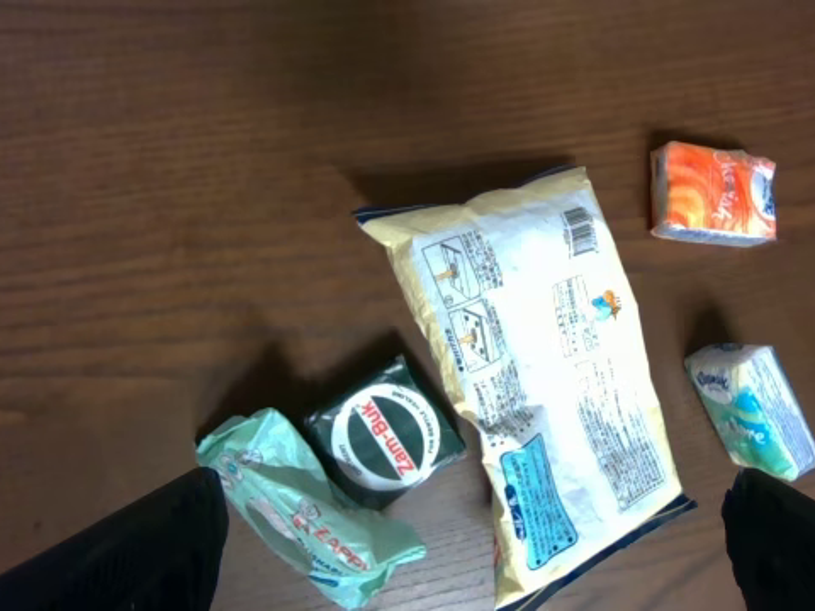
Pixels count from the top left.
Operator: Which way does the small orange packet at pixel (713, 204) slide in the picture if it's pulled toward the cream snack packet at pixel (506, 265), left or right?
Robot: Left
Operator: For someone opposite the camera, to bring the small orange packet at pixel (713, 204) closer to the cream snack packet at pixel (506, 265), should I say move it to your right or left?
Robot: Right
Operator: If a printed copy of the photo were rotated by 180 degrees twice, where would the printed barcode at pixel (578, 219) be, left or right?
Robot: Right
